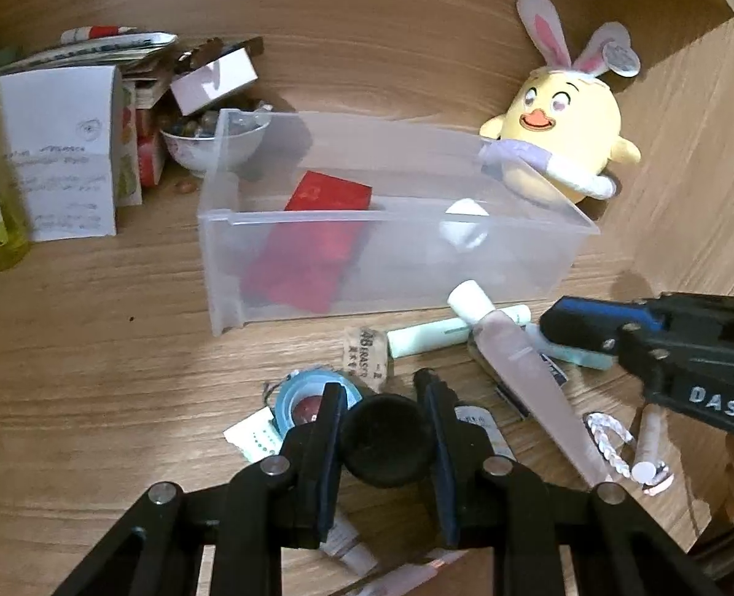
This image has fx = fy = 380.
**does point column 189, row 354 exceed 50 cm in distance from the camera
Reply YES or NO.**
NO

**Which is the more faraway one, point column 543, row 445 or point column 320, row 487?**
point column 543, row 445

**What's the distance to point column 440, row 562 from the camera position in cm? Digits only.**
12.4

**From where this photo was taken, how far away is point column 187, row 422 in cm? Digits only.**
16.0

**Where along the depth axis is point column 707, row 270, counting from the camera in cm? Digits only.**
29.4

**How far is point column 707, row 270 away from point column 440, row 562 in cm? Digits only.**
41.3

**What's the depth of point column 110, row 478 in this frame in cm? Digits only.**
12.8

